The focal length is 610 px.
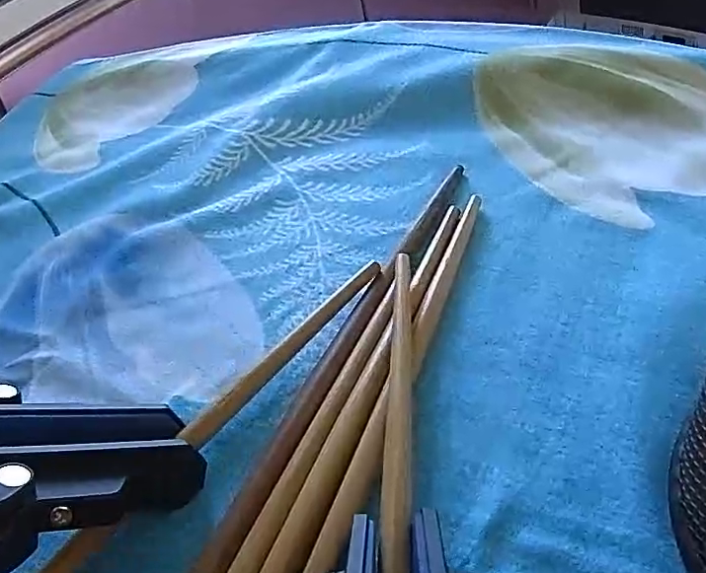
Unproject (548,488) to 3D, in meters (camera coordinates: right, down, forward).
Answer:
(0.043, 0.044, 0.124)

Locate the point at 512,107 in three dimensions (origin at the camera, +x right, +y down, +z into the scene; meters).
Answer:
(0.067, -0.079, 0.248)

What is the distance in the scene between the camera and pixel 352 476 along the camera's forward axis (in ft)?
0.431

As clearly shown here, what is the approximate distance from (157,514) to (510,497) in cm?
8.7

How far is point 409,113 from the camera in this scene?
0.846 ft

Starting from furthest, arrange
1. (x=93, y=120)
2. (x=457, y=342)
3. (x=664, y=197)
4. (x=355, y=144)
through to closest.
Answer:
1. (x=93, y=120)
2. (x=355, y=144)
3. (x=664, y=197)
4. (x=457, y=342)

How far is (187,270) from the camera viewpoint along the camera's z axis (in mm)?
212

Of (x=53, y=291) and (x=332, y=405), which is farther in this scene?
(x=53, y=291)

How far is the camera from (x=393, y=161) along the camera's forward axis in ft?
0.774

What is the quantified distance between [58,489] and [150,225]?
0.146 metres

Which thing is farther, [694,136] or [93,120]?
[93,120]

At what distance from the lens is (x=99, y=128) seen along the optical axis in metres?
0.345

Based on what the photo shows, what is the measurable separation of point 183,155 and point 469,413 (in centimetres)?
19.7

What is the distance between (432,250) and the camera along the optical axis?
188 mm

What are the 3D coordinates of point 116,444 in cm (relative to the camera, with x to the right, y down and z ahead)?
(-5.5, 3.4, 12.8)

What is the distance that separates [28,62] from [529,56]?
22.08 inches

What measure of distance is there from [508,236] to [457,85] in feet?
0.337

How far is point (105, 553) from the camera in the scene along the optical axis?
0.134 m

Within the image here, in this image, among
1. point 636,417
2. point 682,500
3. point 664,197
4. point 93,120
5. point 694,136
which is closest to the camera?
point 682,500

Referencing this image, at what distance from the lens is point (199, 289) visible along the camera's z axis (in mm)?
203

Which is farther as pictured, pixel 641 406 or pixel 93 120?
pixel 93 120

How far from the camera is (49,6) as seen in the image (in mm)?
581

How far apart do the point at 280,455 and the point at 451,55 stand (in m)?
0.213
